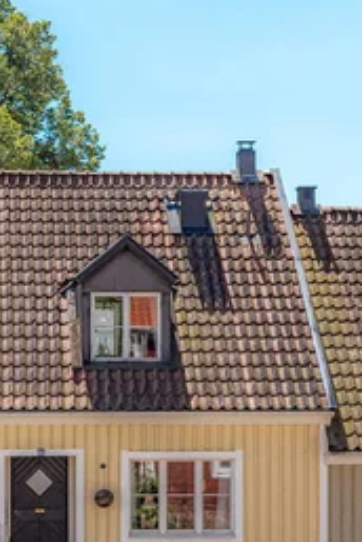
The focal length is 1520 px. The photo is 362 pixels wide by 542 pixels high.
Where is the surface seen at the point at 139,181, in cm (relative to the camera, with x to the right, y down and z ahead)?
(-73, -160, 2720)

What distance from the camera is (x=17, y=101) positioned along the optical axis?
4307 centimetres

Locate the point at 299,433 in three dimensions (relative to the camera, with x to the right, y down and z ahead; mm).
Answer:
(1860, 2551, 23764)

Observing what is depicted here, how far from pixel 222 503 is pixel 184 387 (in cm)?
192

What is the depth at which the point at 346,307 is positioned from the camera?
25806 millimetres

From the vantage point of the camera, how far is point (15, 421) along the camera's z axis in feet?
76.7

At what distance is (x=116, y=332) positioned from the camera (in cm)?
2452

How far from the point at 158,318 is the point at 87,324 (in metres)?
1.18

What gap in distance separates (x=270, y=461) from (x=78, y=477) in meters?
3.00

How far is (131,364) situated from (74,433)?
147 cm

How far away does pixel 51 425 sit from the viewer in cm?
2351

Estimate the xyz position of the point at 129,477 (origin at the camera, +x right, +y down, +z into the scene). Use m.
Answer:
(-0.80, 3.23, 23.69)

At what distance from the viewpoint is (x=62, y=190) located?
27.0 metres

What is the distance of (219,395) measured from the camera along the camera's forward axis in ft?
77.8

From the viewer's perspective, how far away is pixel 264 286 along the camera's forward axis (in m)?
25.6

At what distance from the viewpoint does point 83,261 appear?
83.9ft

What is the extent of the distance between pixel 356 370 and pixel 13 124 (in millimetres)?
18079

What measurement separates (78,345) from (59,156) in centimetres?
1966
